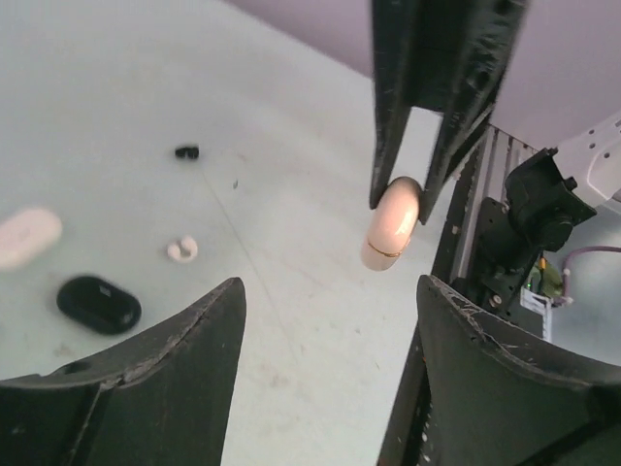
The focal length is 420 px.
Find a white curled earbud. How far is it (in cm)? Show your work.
Location: (394, 222)
Edge pixels: (374, 270), (411, 178)
Size in the image = sqrt((411 - 374)^2 + (270 - 178)^2) = 99 px
True size ≈ 5.5 cm
Distance from the camera = focal length * true size / size in the image = 420 * 5.5 / 99 = 23.3 cm
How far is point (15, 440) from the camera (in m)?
0.047
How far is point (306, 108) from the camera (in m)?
0.615
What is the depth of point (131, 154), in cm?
45.9
